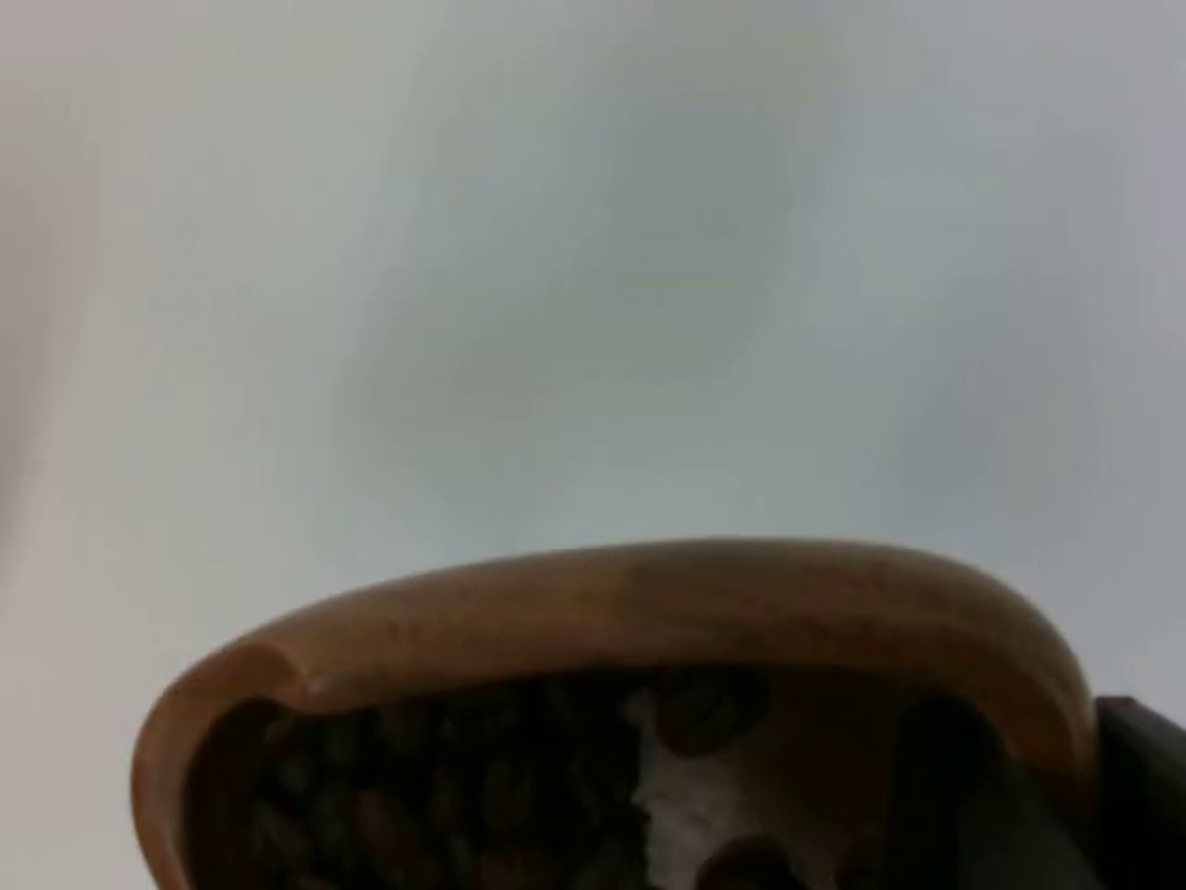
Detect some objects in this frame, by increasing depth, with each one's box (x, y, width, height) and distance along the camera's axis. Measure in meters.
- dark coffee bean: [656, 668, 113, 88], 0.119 m
- dark coffee bean: [322, 714, 43, 57], 0.120 m
- dark coffee bean: [248, 803, 65, 68], 0.121 m
- dark coffee bean: [378, 699, 56, 57], 0.121 m
- dark coffee bean: [356, 788, 68, 83], 0.121 m
- dark coffee bean: [272, 747, 45, 56], 0.121 m
- dark coffee bean: [308, 781, 46, 81], 0.121 m
- dark coffee bean: [428, 764, 46, 70], 0.122 m
- dark coffee bean: [482, 756, 68, 80], 0.123 m
- dark coffee bean: [567, 753, 39, 76], 0.125 m

